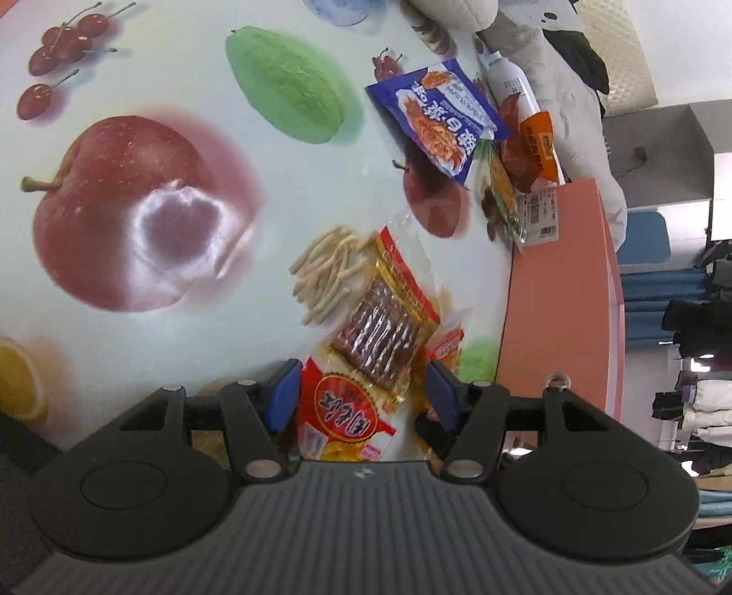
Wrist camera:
[INFO] point x=540, y=222 depth: 38.5 cm.
[INFO] point x=74, y=242 depth: 9.5 cm.
[INFO] point x=159, y=117 depth: 12.2 cm.
[INFO] point x=158, y=161 depth: 12.2 cm.
[INFO] point x=656, y=256 depth: 140.3 cm.
[INFO] point x=152, y=301 depth: 11.9 cm.
[INFO] point x=656, y=256 distance from point x=540, y=222: 175.0 cm.
